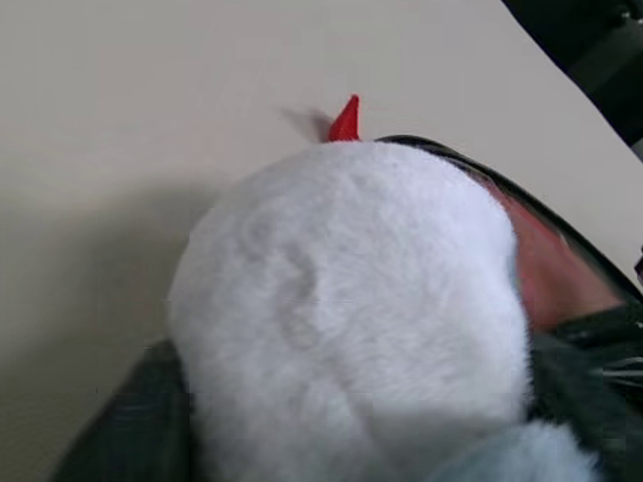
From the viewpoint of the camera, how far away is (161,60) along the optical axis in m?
0.17

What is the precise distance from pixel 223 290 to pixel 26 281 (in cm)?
4.7

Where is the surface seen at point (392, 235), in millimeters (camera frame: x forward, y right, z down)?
(79, 10, -1)

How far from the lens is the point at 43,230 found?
0.358 feet

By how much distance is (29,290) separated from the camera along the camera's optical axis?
0.328ft

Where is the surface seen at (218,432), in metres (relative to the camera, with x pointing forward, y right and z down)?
(0.071, -0.013, 0.025)

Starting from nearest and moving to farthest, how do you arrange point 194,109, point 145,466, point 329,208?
point 145,466, point 329,208, point 194,109

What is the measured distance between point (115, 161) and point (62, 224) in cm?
2.7

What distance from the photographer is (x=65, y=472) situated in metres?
0.06

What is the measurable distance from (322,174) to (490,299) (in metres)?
0.03

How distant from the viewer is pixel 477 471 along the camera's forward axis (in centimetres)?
6.0

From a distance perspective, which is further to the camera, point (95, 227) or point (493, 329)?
point (95, 227)

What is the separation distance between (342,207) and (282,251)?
11mm

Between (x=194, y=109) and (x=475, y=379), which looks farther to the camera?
(x=194, y=109)

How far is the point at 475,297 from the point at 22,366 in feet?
0.24

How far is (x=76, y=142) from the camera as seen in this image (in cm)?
12.9

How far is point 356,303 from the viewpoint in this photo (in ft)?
0.24

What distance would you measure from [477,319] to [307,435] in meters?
0.03

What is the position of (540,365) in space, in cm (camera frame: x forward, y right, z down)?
(7.7, 2.9, 1.7)

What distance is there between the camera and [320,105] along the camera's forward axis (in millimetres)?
224

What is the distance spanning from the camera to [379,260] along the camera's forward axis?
77 millimetres

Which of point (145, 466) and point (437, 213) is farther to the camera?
point (437, 213)

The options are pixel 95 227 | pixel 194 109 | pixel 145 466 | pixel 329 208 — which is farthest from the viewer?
pixel 194 109
